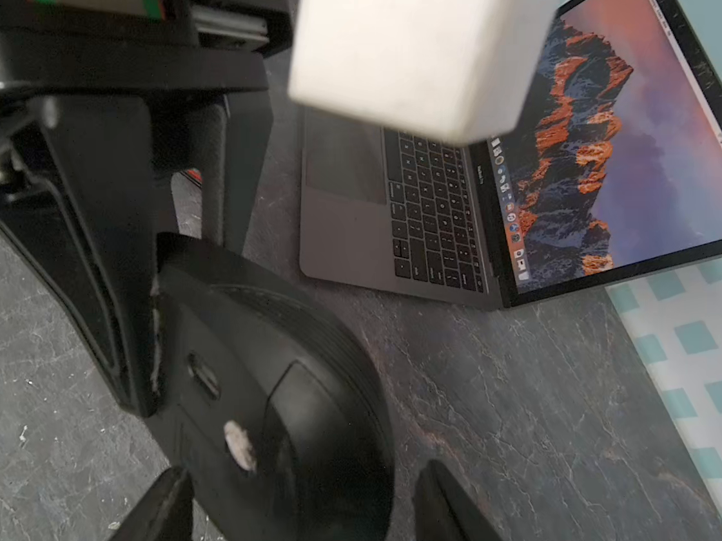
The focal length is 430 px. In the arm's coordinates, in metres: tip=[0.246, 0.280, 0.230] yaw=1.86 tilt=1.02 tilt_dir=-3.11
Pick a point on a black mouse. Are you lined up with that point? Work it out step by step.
Black mouse: pixel (298, 416)
Spot straight below the gripper: (305, 501)
Gap right in the picture ≈ -0.011 m
Gap up in the picture ≈ 0.013 m
Picture right, in the arm's axes = (cos(yaw), sin(yaw)) = (cos(1.86), sin(1.86)) = (-0.285, 0.958)
Picture up, in the arm's axes = (-sin(yaw), cos(yaw)) = (-0.958, -0.285)
Move = gap right × picture right + gap up × picture up = -0.011 × (-0.285, 0.958) + 0.013 × (-0.958, -0.285) = (-0.009, -0.014) m
Goal = tip + move = (0.246, 0.280) + (-0.009, -0.014) = (0.237, 0.266) m
Distance to move = √((-0.009)² + (-0.014)²) = 0.017 m
Lined up (within 0.02 m)? 0.017 < 0.02, so yes
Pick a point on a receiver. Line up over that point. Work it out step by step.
Receiver: pixel (204, 380)
Spot straight below the gripper: (305, 501)
Gap right in the picture ≈ -0.025 m
Gap up in the picture ≈ 0.022 m
Picture right, in the arm's axes = (cos(yaw), sin(yaw)) = (cos(1.86), sin(1.86)) = (-0.285, 0.958)
Picture up, in the arm's axes = (-sin(yaw), cos(yaw)) = (-0.958, -0.285)
Move = gap right × picture right + gap up × picture up = -0.025 × (-0.285, 0.958) + 0.022 × (-0.958, -0.285) = (-0.014, -0.030) m
Goal = tip + move = (0.246, 0.280) + (-0.014, -0.030) = (0.232, 0.250) m
Distance to move = √((-0.014)² + (-0.030)²) = 0.033 m
Lined up to begin with (within 0.02 m)? 0.033 ≥ 0.02, so no
